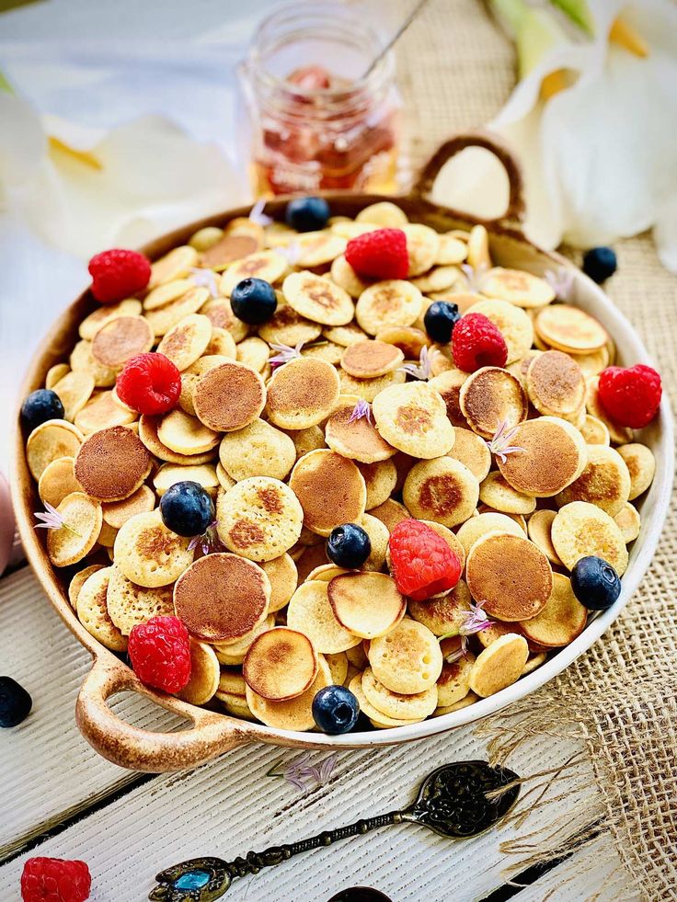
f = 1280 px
Give an estimate of the distance between the mini pancake at pixel [222, 597] and the bowl handle at pixel [147, 741]. Answer: 5.4 cm.
distance camera the bowl handle at pixel [147, 741] Answer: 37.4 cm.
Estimate how far from the lens the point at [201, 574] is. Answer: 41.0 cm.
